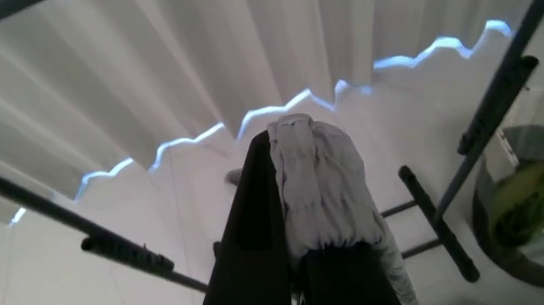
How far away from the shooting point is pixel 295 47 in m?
1.250

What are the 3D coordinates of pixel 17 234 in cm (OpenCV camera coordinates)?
(-112.6, 36.5, 146.5)

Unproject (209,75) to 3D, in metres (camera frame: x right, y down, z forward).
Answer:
(-0.215, -0.268, 1.205)

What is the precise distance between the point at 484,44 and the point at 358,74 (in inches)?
20.66

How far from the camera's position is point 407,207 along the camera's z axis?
119.0 centimetres

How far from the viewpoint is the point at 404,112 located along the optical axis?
1.367 meters

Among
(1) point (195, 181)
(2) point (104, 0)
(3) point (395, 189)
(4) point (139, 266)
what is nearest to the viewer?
(4) point (139, 266)

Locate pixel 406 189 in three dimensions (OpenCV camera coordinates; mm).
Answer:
(464, 127, 1226)

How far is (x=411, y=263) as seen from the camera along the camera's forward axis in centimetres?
111.4

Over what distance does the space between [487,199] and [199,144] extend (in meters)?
1.048

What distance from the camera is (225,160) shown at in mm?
1432

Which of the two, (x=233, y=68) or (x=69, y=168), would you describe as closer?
(x=233, y=68)

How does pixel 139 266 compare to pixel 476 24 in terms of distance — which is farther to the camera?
pixel 476 24

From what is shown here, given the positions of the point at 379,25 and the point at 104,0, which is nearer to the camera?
the point at 104,0

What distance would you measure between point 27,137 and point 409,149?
1.404 metres

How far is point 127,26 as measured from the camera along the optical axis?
0.984 m

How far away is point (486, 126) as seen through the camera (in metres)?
0.670

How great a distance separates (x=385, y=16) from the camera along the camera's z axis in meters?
1.232

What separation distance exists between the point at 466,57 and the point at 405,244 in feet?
2.659

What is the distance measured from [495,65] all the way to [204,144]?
1194 millimetres

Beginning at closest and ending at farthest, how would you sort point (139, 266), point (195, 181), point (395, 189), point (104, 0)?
point (139, 266) < point (104, 0) < point (395, 189) < point (195, 181)

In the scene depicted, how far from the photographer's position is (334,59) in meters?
1.288

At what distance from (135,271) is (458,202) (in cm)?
116.4
